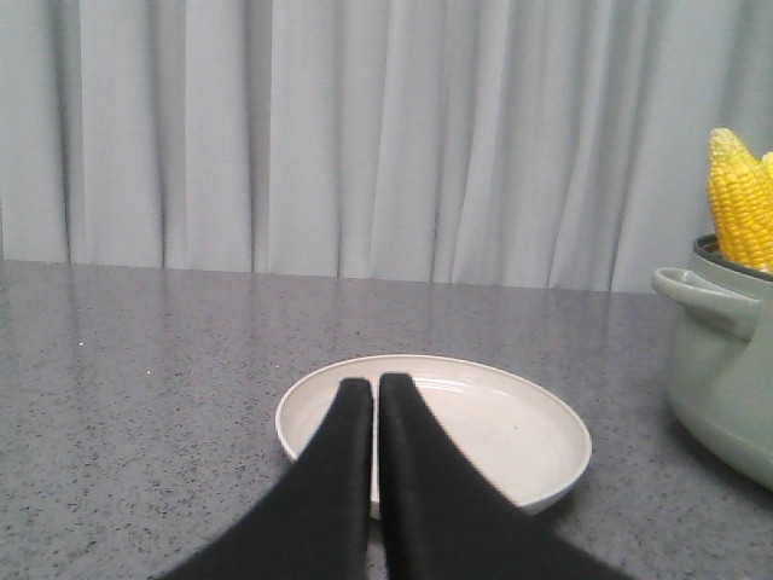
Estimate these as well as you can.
To get rid of the corn with a single half-width crop, which side should I cut away, left or right? Answer in JSON. -> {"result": "right"}
Would nudging the corn a little to the right in the camera's view make the gap between the corn and the gripper smaller or larger? Answer in JSON. -> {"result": "larger"}
If someone accidentally deleted half the image and the white plate seen at (519, 434) survived, which half went, right or left? Answer in JSON. -> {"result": "left"}
